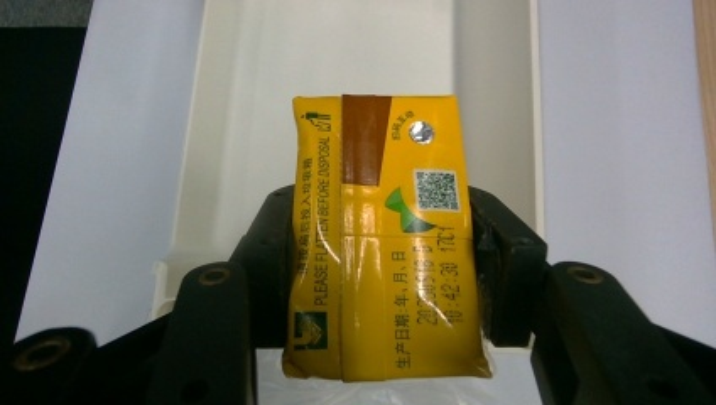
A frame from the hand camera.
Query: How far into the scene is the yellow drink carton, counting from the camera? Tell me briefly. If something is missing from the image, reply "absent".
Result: Depth: 8.0cm.
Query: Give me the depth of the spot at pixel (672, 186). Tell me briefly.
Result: Maybe 29.6cm.
